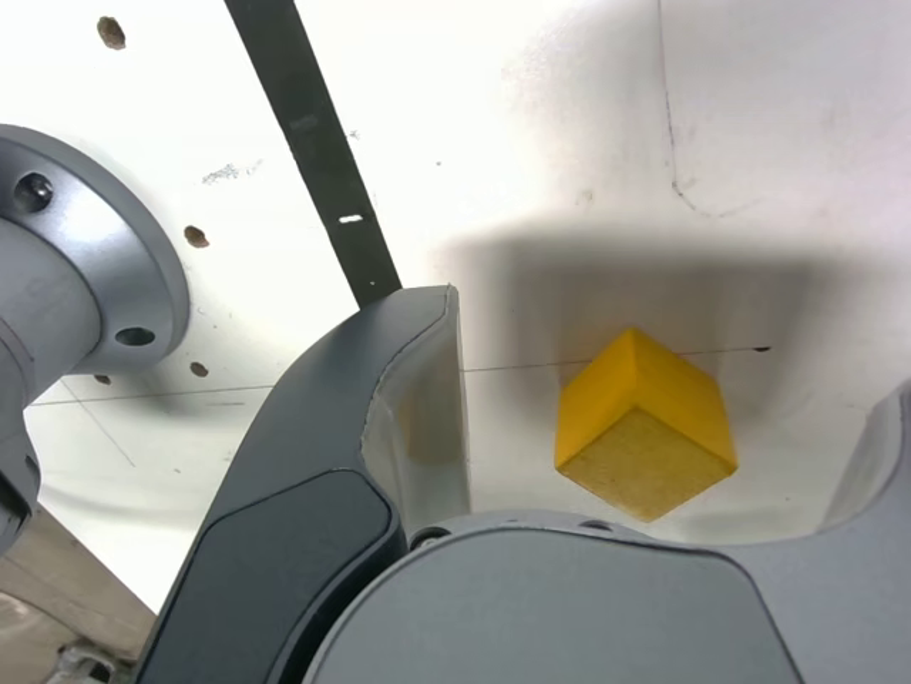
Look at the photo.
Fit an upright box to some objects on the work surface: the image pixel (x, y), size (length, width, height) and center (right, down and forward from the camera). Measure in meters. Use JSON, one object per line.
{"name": "yellow cube", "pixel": [641, 428], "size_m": [0.041, 0.040, 0.041], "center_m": [0.062, 0.026, 0.188]}

